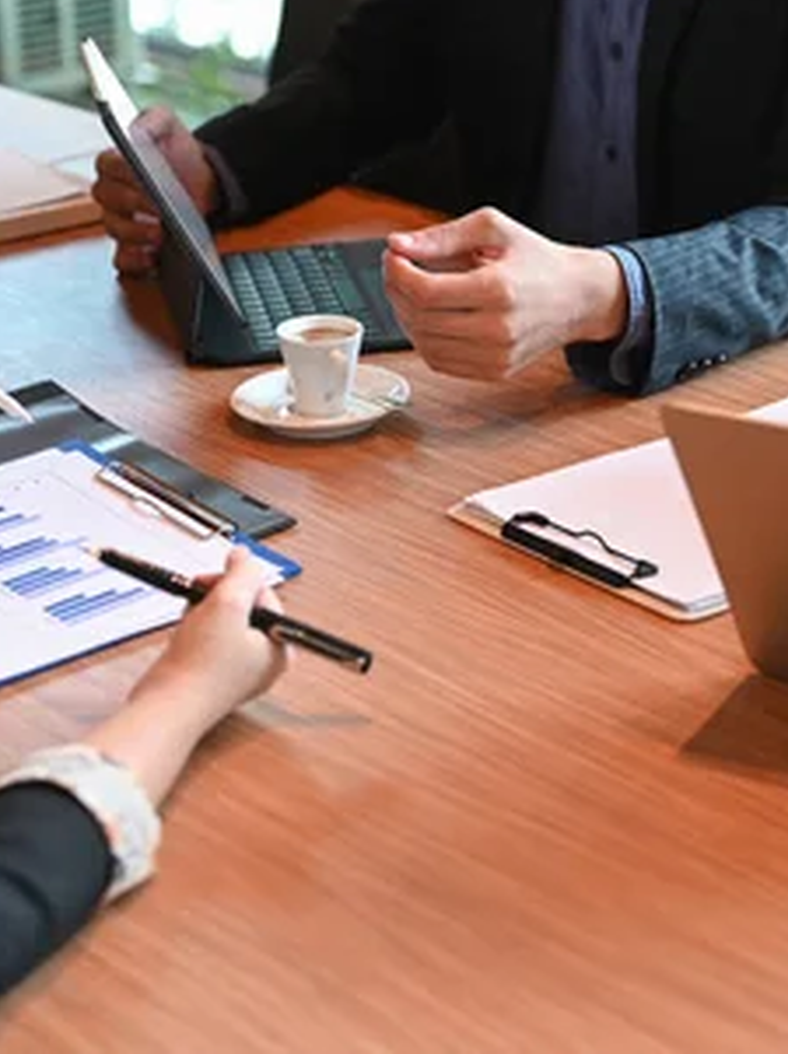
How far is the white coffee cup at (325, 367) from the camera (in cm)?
160.5
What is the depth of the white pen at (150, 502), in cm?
146.5
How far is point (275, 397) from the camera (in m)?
1.632
